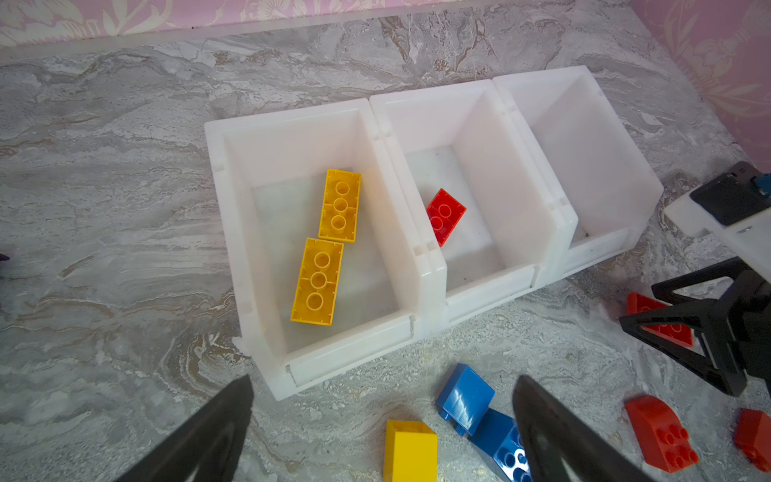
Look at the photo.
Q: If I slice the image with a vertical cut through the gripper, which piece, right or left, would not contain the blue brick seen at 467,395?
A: left
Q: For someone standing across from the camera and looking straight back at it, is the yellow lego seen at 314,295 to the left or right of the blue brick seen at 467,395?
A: right
